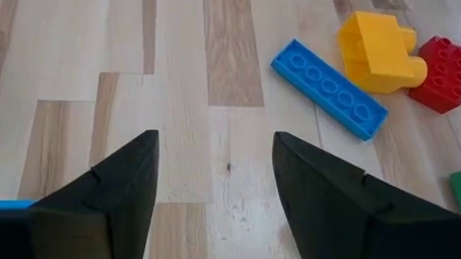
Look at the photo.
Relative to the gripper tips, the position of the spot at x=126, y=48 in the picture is higher.
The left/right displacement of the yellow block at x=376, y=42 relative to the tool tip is 14.9 cm right.
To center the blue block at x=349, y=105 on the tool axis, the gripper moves 12.0 cm right and 5.0 cm down.
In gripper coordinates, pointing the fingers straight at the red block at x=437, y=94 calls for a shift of 19.8 cm right and 4.6 cm down.
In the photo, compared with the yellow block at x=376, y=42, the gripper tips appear lower.
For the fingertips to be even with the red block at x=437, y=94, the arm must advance 15.7 cm.
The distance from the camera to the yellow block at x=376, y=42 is 27.4 cm.
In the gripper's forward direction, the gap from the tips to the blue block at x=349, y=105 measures 14.6 cm.
